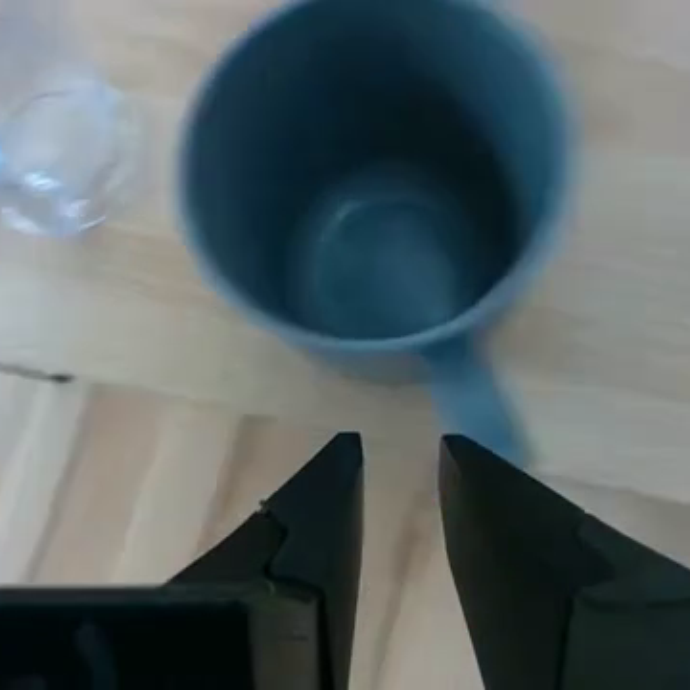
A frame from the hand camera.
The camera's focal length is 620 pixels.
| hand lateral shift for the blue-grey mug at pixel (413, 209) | right 1.3 cm |
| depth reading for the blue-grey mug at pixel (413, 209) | 21.4 cm |
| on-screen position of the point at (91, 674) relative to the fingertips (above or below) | below |
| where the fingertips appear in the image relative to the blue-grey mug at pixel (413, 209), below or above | below |
